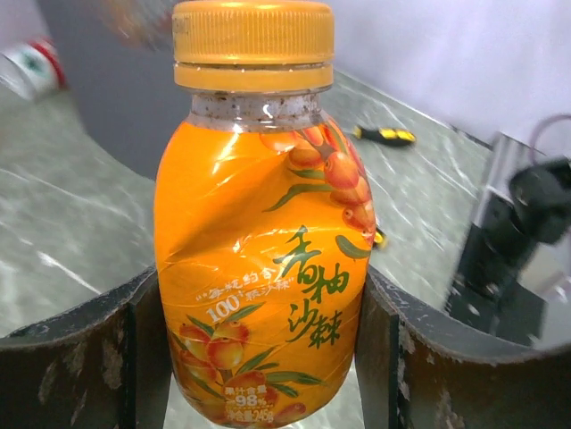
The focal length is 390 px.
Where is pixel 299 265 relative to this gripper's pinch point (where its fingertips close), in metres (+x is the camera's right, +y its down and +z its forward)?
(0.010, -0.006, -0.057)

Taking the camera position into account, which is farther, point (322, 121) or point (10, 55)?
point (10, 55)

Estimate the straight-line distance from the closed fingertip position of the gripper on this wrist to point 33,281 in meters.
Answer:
0.37

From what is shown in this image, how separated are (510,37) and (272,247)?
729mm

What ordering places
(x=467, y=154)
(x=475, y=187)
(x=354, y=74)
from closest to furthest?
(x=475, y=187)
(x=467, y=154)
(x=354, y=74)

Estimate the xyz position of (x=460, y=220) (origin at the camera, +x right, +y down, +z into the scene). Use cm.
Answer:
(27.0, 0.9, 59.1)

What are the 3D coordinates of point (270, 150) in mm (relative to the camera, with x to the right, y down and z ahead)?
(-3, -14, 85)

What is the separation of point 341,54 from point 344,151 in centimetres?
78.5

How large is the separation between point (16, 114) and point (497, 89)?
787 mm

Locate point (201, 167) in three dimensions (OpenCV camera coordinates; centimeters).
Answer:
(-1.9, -1.0, 8.6)

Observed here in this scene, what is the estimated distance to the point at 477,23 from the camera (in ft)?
2.13

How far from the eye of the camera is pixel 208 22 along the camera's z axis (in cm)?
7.9

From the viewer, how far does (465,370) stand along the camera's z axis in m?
0.05

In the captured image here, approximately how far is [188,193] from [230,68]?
29 millimetres

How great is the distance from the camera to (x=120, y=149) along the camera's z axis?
0.50 m

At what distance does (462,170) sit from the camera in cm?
66.5

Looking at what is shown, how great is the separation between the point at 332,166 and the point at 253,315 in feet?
0.13

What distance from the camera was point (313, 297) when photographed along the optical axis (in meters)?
0.10

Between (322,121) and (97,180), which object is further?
(97,180)

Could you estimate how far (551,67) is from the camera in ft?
2.08

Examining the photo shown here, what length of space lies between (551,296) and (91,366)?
2.035 ft

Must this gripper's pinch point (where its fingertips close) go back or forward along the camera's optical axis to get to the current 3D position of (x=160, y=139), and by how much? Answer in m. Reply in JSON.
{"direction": "forward", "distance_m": 0.307}

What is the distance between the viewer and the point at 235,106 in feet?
0.28

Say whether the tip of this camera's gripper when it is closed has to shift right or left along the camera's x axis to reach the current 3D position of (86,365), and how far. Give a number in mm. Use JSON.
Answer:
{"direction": "left", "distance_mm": 30}

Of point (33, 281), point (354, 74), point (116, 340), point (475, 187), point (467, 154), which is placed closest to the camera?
point (116, 340)

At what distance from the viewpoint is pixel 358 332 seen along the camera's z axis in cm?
12.3

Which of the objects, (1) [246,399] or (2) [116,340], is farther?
(1) [246,399]
